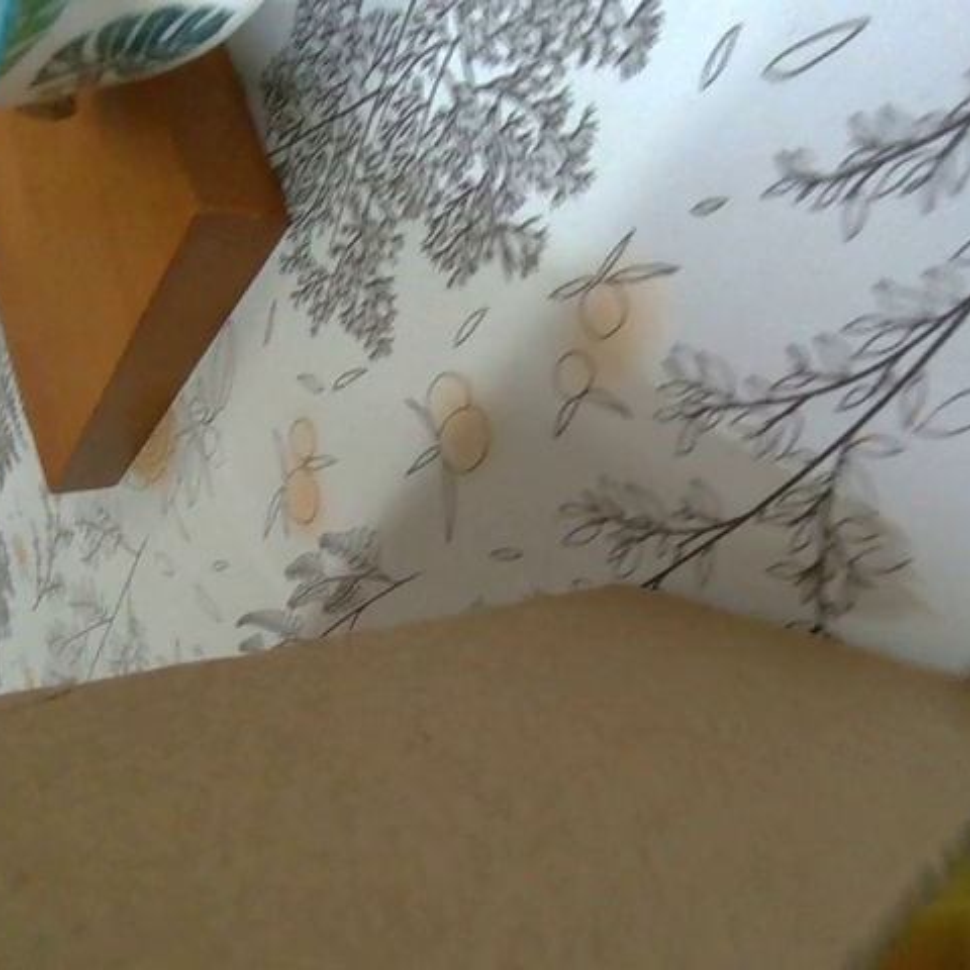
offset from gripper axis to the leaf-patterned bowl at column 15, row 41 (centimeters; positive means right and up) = (-4.6, 7.9)
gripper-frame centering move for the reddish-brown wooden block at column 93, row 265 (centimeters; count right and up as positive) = (-7.8, 4.4)
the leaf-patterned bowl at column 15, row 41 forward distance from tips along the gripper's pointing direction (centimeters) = 2.1
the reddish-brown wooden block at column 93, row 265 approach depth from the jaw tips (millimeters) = 99
